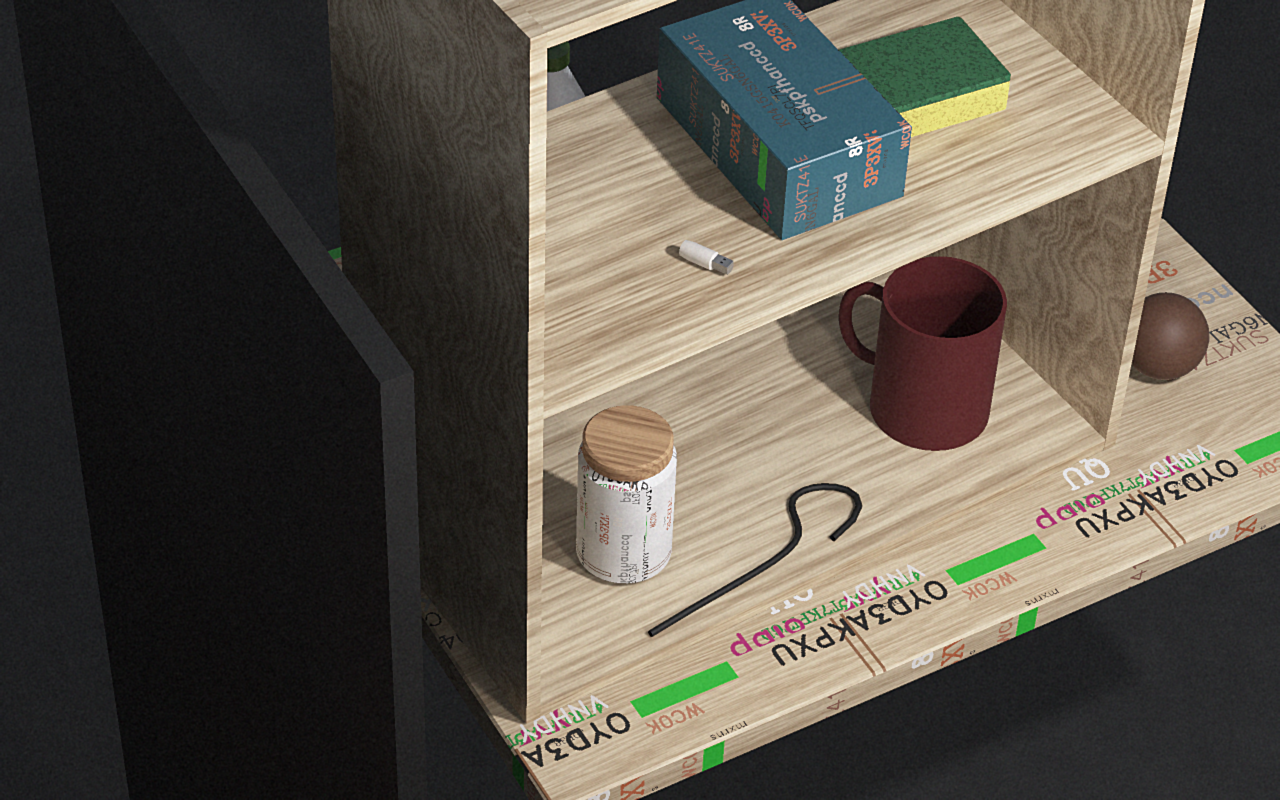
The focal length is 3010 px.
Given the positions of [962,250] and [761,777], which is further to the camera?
[761,777]

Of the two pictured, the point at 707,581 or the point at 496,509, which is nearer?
the point at 496,509

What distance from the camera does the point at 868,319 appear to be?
2329 millimetres

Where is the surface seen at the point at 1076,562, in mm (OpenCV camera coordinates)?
(315, 117, 2172)

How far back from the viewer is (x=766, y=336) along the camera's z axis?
2.31 m

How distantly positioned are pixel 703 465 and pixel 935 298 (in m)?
0.21

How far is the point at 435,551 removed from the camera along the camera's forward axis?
2.08 meters

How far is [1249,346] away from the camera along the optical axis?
2.34 m

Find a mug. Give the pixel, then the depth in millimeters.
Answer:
(924,369), 2174 millimeters

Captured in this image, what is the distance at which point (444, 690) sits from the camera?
9.770ft

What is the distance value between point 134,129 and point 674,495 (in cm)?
46.0

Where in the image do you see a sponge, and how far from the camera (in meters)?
(934, 74), 2.034 meters

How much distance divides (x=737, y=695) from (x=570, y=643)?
121 mm

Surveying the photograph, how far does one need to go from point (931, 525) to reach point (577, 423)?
0.899 ft

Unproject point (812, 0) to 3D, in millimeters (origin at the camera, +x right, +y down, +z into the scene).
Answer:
(217, -503, 3791)

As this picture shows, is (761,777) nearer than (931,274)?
No

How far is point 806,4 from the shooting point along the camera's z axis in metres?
3.78

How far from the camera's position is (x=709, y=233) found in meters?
1.96

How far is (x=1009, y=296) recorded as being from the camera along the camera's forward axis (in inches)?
89.95
